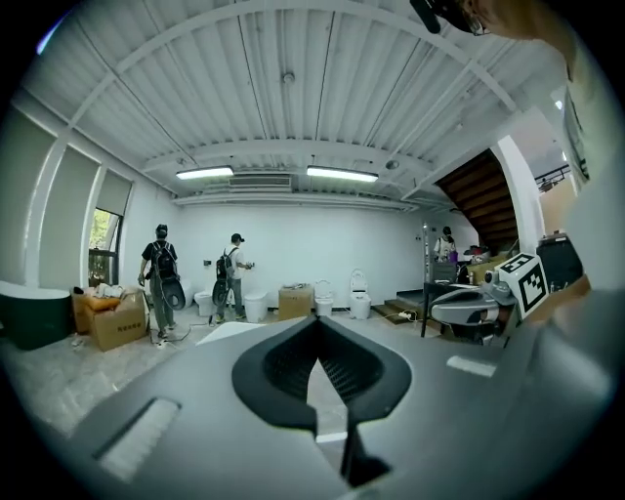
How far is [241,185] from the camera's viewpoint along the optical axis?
2544 mm

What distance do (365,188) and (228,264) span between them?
3.204 metres

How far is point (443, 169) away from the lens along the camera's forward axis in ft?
5.719

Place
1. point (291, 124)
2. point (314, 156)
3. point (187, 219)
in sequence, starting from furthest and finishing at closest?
1. point (187, 219)
2. point (314, 156)
3. point (291, 124)

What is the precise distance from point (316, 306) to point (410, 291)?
99.16 inches

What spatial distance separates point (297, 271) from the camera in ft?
10.249

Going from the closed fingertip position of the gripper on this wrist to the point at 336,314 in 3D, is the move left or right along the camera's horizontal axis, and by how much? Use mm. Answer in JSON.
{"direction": "right", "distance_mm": 436}

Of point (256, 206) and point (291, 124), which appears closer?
point (291, 124)

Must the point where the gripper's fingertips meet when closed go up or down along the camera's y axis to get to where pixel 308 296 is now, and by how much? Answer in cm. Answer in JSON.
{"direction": "down", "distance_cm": 74.1}

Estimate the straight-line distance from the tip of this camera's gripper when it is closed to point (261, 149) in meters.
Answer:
2.224

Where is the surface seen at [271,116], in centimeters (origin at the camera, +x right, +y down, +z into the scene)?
(-50.5, -155.7, 136.6)

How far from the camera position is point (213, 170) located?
1879 millimetres

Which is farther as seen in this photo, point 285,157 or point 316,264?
point 316,264

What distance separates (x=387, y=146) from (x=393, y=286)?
9.752ft

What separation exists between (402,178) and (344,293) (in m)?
2.719

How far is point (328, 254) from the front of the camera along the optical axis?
321.3 centimetres

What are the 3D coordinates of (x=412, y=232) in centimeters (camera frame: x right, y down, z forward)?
(258.2, -40.3, 347.3)

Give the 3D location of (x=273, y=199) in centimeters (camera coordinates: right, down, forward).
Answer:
(-83.1, -99.0, 286.8)

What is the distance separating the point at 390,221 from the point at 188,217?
16.653 ft

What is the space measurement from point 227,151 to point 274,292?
2.709 m

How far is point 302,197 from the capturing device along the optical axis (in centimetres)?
277.9

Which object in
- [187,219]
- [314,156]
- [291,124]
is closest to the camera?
[291,124]

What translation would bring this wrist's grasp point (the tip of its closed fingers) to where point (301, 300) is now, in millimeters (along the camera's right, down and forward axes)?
(-229, 807, 2232)

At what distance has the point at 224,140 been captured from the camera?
5.339ft

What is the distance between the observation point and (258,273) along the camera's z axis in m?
3.054

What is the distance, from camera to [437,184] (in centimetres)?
222.6

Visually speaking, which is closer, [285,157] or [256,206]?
[285,157]
